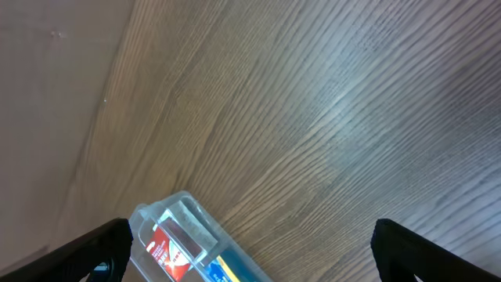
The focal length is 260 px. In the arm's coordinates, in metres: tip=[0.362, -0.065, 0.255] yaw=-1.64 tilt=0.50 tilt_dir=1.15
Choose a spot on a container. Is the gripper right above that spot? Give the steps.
Container: pixel (182, 244)
Going straight down, the gripper lands at: (344, 120)
Gap right in the picture ≈ -0.231 m
Gap up in the picture ≈ -0.224 m
Picture right, in the arm's axes = (cos(yaw), sin(yaw)) = (cos(-1.64), sin(-1.64)) = (-0.069, -0.998)
Picture up, in the arm's axes = (-sin(yaw), cos(yaw)) = (0.998, -0.069)
Move = gap right * picture right + gap up * picture up = -0.231 * (-0.069, -0.998) + (-0.224) * (0.998, -0.069) = (-0.208, 0.246) m
Target = tip + move = (0.362, -0.065) + (-0.208, 0.246) = (0.154, 0.181) m
Length of the move = sqrt((-0.208)^2 + 0.246^2) = 0.322 m
Lined up (within 0.02 m)? 0.322 >= 0.02, so no
